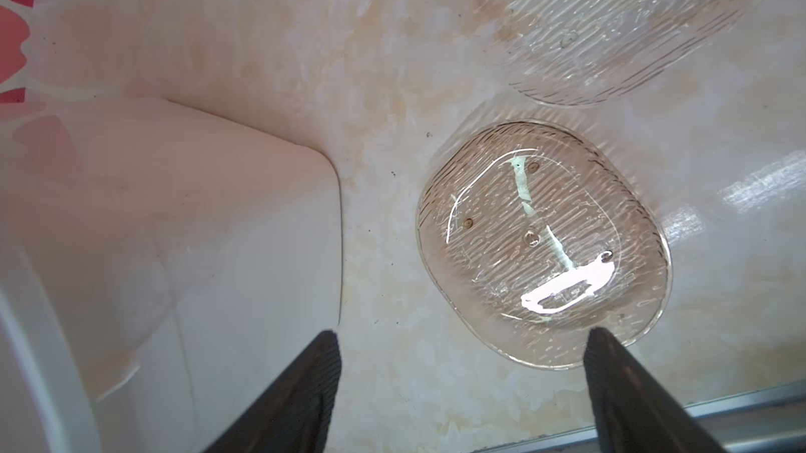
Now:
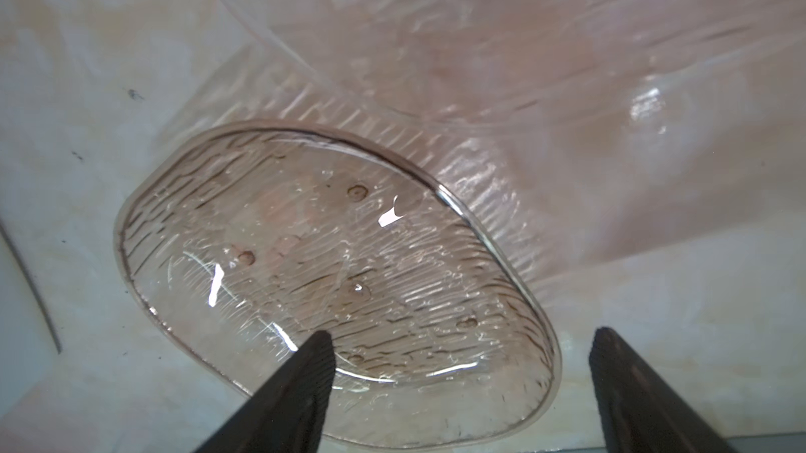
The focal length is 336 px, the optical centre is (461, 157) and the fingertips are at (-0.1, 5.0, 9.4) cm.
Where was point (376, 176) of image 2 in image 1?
[544, 153]
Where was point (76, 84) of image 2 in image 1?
[405, 135]
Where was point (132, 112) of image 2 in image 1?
[425, 144]
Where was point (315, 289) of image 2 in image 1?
[508, 242]
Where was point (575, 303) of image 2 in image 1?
[679, 228]
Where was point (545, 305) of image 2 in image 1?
[659, 231]
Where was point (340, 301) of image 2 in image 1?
[522, 249]
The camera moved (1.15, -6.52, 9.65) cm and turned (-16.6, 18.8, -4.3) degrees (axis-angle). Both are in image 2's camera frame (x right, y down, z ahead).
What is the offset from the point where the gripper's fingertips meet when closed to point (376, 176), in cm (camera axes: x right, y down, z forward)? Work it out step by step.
Same point in image 1: (544, 153)
Lens distortion: small
Corrected for the turn = (544, 153) rotated by (16.6, -18.8, 4.3) degrees = (436, 55)
Parallax in y = 55 − 176 = -121 px
Pixels from centre = 55 − 157 = -102 px
Depth = (focal length × move down − pixels from centre × move ahead) / parallax = (336 × (-6.52) − (-102) × 9.65) / (-121) = (-2190.72 − (-984.3)) / (-121) = -1206.42 / (-121) = 10.0 cm
Right of the camera = (x − centre x) × depth / focal length = (376 − 461) × 10.0 / 336 = -2.5 cm
Down from the camera = (y − centre y) × depth / focal length = (176 − 157) × 10.0 / 336 = 0.6 cm
Offset = (right, down, depth) − fingertips = (-2.5, 0.6, 10.0) − (-0.1, 5.0, 9.4) = (-2.4, -4.4, 0.6) cm
Between the fingers? no
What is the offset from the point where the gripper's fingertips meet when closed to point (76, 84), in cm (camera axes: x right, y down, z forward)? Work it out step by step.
Same point in image 1: (405, 135)
Lens distortion: small
Corrected for the turn = (405, 135) rotated by (16.6, -18.8, 4.3) degrees = (277, 12)
Parallax in x = 277 − 76 = 201 px
Pixels from centre = 277 − 461 = -184 px
Depth = (focal length × move right − pixels from centre × move ahead) / parallax = (336 × 1.15 − (-184) × 9.65) / 201 = (386.4 − (-1775.6)) / 201 = 2162 / 201 = 10.8 cm
Right of the camera = (x − centre x) × depth / focal length = (76 − 461) × 10.8 / 336 = -12.4 cm
Down from the camera = (y − centre y) × depth / focal length = (84 − 157) × 10.8 / 336 = -2.3 cm
Offset = (right, down, depth) − fingertips = (-12.4, -2.3, 10.8) − (-0.1, 5.0, 9.4) = (-12.3, -7.3, 1.4) cm
Between the fingers? no
